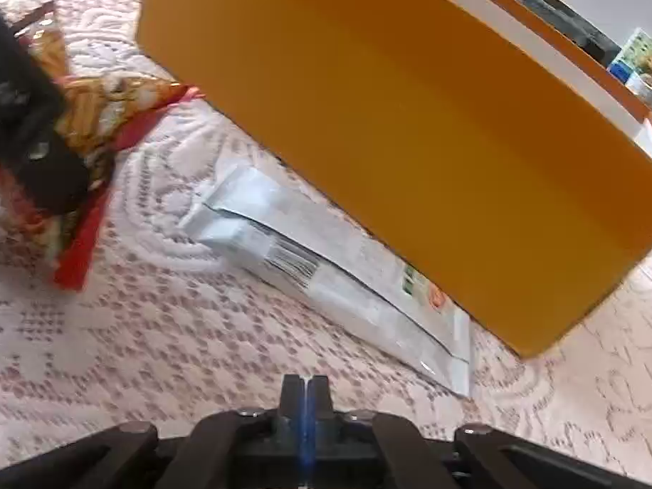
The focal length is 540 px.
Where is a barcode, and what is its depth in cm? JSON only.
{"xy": [285, 255], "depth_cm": 22.4}
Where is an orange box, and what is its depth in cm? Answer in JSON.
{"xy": [448, 117], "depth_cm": 21.4}
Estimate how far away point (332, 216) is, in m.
0.258
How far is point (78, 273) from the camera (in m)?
0.163
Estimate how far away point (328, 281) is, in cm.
22.6
